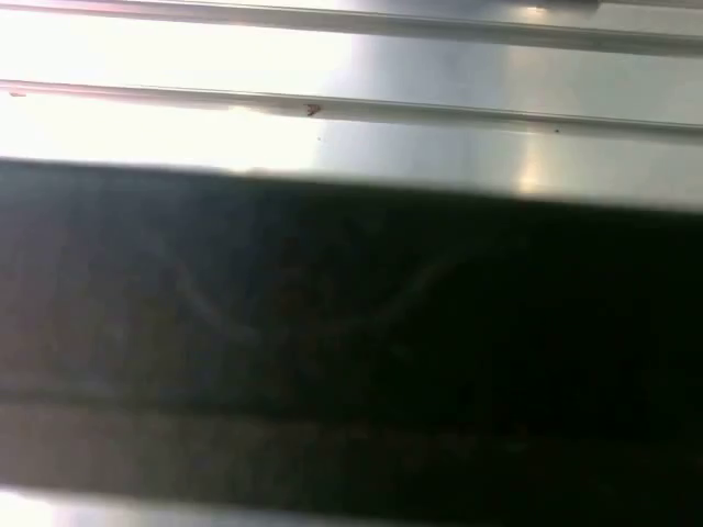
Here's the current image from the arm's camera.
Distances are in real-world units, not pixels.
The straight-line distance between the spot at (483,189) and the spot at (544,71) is 2.4 inches.
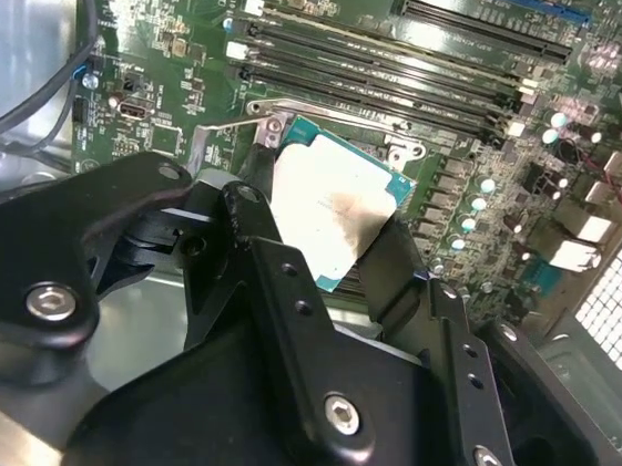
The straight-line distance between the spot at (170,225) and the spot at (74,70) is 5.8 inches.
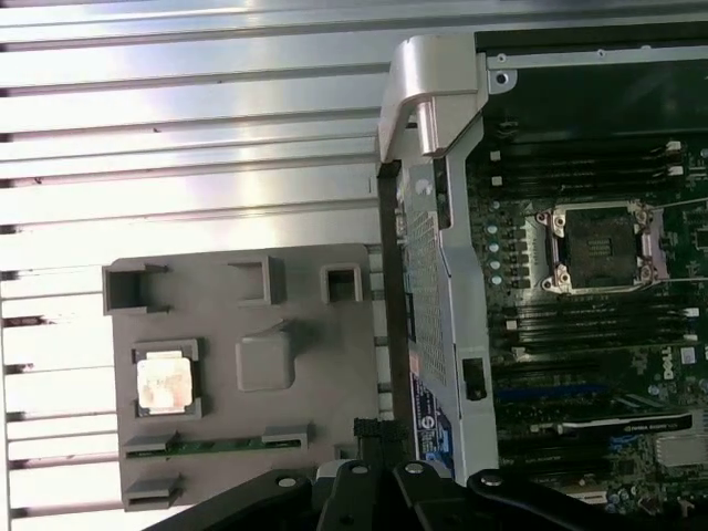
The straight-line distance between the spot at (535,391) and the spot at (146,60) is 17.1 inches.
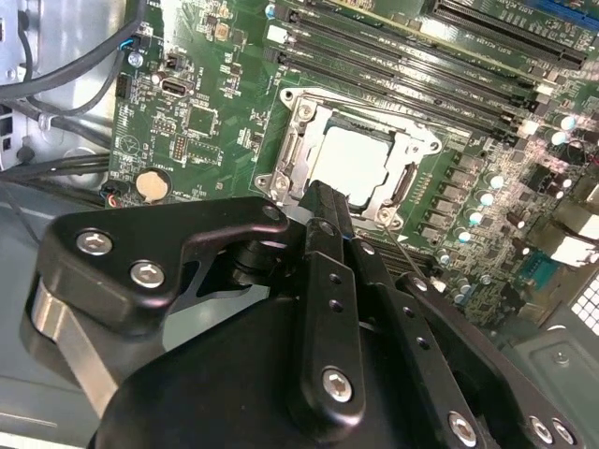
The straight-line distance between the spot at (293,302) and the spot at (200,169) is 6.7 inches.
